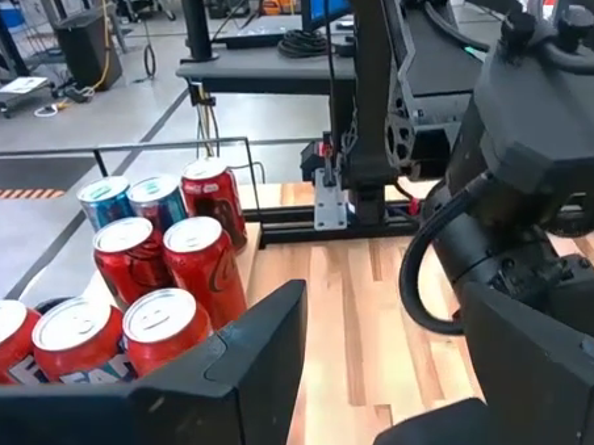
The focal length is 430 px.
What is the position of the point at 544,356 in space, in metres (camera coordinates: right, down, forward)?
(0.040, 0.022, 0.064)

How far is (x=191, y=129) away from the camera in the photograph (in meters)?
3.275

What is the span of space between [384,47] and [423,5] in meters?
0.172

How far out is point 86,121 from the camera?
11.782 ft

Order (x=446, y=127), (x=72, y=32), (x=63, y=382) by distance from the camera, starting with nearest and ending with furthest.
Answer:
(x=446, y=127), (x=63, y=382), (x=72, y=32)

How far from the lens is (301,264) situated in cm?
62.2

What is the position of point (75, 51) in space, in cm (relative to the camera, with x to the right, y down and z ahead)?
(-190.5, -148.2, 391.5)

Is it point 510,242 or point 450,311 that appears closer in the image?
point 510,242

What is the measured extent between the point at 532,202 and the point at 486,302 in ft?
0.325

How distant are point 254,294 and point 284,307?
1.661 feet

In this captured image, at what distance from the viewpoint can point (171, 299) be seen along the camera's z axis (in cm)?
35.3

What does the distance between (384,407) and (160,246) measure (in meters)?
0.278

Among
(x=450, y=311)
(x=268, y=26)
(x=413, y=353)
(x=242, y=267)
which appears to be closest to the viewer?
(x=413, y=353)

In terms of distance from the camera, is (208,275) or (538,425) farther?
(208,275)

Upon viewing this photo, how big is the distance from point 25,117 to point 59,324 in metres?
4.055

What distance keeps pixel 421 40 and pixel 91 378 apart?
34.1 cm

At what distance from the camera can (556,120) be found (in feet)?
0.474

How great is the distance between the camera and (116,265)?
1.372 feet

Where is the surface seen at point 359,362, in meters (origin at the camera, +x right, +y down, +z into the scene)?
(0.071, 0.159, 0.475)

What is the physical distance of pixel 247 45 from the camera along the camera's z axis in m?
1.101

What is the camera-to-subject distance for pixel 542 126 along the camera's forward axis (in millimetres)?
143

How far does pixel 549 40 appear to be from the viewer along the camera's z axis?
16.0cm

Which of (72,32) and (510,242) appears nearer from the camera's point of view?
(510,242)
